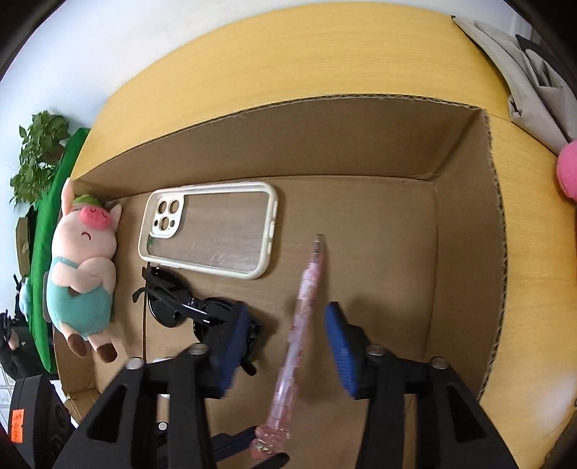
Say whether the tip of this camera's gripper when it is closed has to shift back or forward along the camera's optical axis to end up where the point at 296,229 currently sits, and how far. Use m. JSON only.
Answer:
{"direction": "forward", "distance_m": 0.033}

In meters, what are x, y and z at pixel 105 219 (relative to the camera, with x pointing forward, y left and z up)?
(0.191, 0.203, 0.025)

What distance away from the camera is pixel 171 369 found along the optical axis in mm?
62

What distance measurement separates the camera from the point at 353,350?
0.077 meters

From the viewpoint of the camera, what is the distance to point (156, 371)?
0.212ft

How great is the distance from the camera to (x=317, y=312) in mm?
148

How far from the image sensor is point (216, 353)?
76 millimetres

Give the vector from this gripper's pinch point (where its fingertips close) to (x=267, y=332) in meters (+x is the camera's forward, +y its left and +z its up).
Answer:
(0.027, 0.014, -0.031)

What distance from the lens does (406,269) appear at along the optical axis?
139 millimetres

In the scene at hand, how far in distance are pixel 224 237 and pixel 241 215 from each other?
0.023m

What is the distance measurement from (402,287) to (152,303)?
8.41 inches

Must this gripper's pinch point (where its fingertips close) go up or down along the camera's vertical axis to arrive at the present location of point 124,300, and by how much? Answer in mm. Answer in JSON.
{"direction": "down", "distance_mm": 34}

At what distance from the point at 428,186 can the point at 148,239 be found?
26.6 centimetres

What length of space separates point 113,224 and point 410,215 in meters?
0.305

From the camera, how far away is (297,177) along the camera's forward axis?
6.55 inches

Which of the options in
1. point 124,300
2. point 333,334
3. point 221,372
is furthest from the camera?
point 124,300

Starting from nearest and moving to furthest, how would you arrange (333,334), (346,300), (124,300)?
(333,334) → (346,300) → (124,300)

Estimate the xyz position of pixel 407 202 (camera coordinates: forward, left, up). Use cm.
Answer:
(14.3, -9.1, 2.9)

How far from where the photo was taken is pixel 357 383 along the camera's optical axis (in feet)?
0.205

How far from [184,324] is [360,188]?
19.0 centimetres

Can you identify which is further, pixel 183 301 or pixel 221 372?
pixel 183 301

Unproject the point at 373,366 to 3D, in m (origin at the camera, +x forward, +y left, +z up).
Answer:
(0.068, -0.033, -0.046)

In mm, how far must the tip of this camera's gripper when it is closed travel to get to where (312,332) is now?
38

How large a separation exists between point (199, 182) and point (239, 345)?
15.0 centimetres

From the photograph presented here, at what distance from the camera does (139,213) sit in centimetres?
21.9

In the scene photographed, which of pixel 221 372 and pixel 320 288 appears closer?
pixel 221 372

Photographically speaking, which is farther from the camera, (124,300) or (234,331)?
(124,300)
